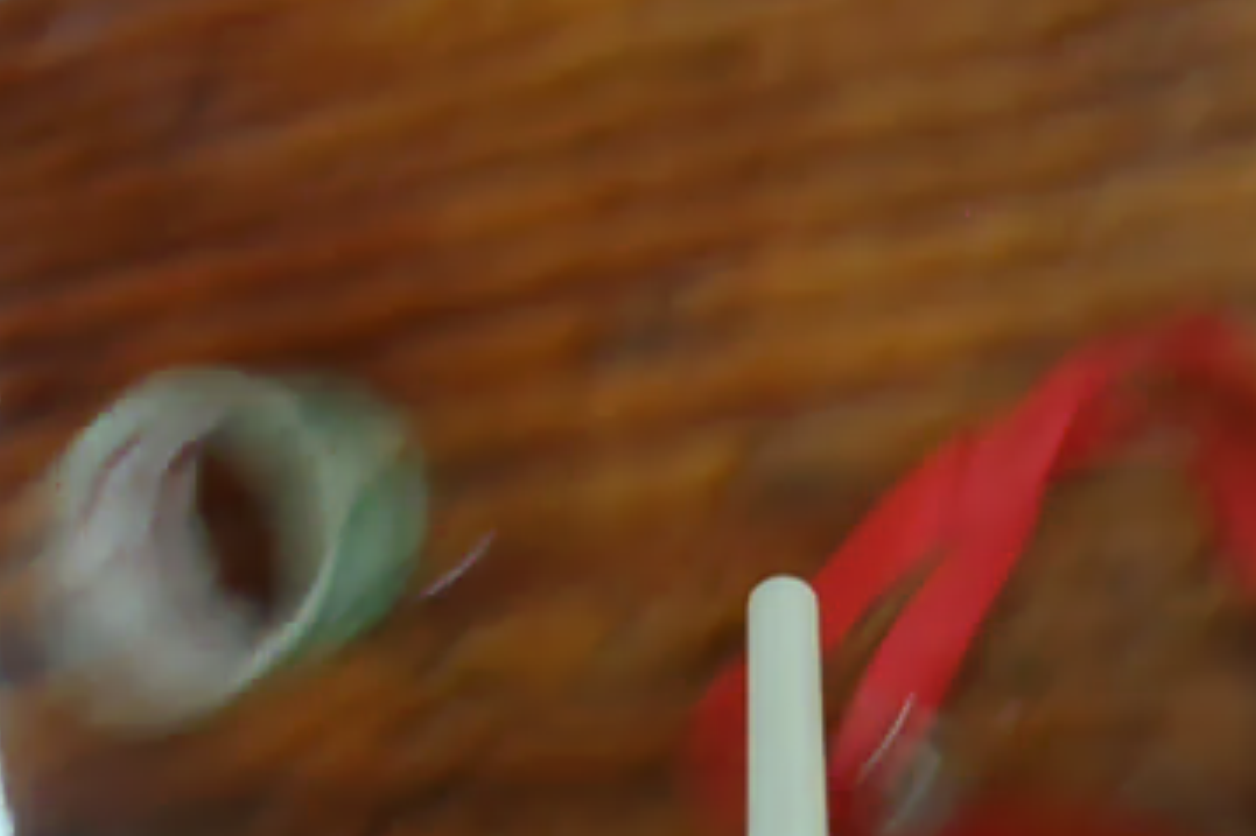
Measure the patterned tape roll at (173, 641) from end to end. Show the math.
Physical span ~ 12.7 cm
Edge pixels: (51, 612), (406, 430)
Span in pixels = sqrt((406 - 51)**2 + (612 - 430)**2) = 399 px
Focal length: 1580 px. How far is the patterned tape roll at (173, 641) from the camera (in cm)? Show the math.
Distance from the camera = focal length * physical span / span in pixels = 1580 * 12.7 / 399 = 50.3 cm
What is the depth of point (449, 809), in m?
0.48
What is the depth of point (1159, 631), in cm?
46.5
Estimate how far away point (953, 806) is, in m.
0.47
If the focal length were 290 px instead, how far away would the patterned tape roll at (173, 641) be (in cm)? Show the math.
Distance from the camera = focal length * physical span / span in pixels = 290 * 12.7 / 399 = 9.2 cm
